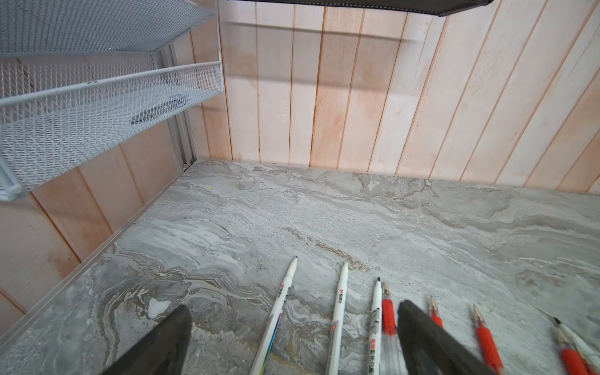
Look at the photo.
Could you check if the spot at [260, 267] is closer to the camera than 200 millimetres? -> No
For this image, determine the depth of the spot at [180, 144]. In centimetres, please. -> About 46 centimetres
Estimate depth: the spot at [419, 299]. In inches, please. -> About 9 inches
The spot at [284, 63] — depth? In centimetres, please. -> About 40 centimetres
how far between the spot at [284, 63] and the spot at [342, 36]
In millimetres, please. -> About 110 millimetres
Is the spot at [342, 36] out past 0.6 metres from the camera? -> No
